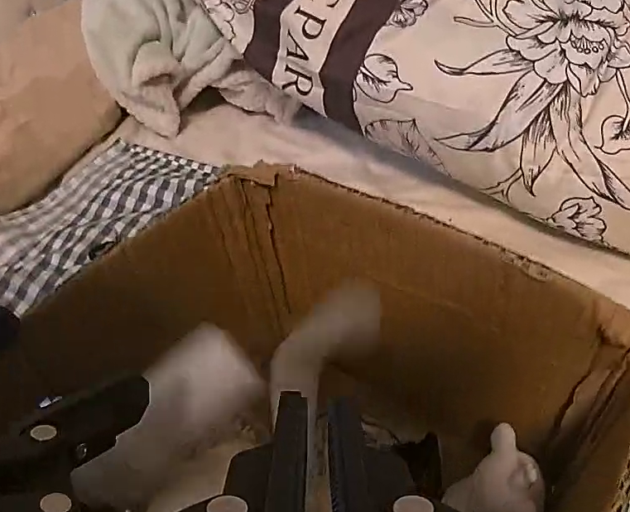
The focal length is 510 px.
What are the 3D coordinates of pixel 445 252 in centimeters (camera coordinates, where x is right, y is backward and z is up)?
(5.6, -21.5, 0.2)

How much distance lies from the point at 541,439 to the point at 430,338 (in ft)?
0.267

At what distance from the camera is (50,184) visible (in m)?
0.538

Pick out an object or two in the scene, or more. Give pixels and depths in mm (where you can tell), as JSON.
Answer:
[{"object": "box", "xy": [397, 218], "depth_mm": 222}, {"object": "bottle", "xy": [207, 384], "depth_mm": 182}, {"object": "thin white strip", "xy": [339, 321]}]

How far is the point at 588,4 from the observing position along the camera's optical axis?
0.364 m

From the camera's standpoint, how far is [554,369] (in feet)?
0.671

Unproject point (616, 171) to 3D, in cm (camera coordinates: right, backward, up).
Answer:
(23.8, -35.1, 6.9)

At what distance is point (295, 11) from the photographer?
437 mm

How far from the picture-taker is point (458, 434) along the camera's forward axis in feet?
0.915

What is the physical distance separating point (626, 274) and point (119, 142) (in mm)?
560

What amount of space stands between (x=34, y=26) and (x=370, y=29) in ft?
1.739

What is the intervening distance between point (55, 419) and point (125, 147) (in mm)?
518

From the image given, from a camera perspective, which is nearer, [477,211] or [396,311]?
[396,311]

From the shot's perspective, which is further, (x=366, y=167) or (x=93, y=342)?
(x=366, y=167)

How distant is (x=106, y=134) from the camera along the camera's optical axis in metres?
0.613

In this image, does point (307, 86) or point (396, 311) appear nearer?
point (396, 311)

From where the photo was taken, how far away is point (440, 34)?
39.2 cm

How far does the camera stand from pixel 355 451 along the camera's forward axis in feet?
0.308
